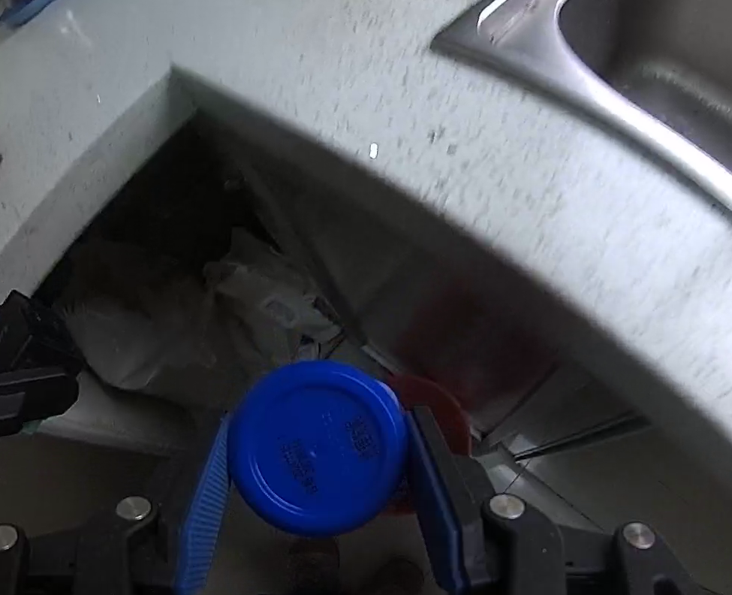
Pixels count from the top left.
**Question:** Point to the blue lid, then give the depth in cm.
**Answer:** (320, 457), 11 cm

